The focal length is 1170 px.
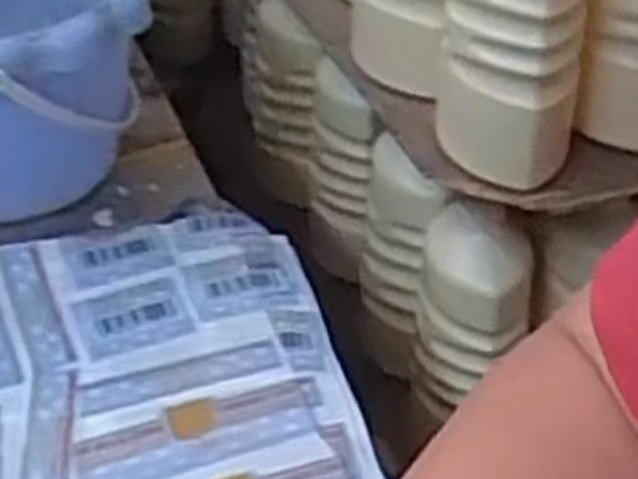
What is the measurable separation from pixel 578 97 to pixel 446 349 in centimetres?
21.5

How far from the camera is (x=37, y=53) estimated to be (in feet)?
1.737

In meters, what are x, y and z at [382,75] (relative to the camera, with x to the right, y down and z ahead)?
(0.039, -0.102, 0.726)

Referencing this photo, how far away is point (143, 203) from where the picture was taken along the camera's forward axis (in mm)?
642

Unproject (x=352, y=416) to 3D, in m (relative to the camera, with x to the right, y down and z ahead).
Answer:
(0.015, 0.075, 0.514)

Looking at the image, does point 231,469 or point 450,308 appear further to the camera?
point 450,308

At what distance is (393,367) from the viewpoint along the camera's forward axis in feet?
3.039

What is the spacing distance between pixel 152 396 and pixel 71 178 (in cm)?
14.0

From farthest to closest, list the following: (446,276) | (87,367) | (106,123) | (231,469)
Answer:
(446,276) → (106,123) → (87,367) → (231,469)

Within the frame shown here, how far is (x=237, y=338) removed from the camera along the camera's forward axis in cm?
55.0

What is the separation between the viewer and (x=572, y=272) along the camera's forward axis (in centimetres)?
74.7

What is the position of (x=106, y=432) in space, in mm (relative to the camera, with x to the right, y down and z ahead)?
(-85, 78, 508)

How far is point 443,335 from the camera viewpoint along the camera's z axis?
0.771 m

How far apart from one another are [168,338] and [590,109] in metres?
0.258

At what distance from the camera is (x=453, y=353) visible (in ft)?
2.519

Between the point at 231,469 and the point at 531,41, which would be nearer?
the point at 231,469

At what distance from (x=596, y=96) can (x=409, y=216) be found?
0.222 meters

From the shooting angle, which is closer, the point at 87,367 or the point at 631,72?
the point at 87,367

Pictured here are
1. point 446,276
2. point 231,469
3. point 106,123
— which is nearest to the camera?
point 231,469

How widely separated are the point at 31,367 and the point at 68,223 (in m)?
0.116

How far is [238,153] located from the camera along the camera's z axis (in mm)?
1200

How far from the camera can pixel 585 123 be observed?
64.3 centimetres

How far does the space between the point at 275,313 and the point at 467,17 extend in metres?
0.178
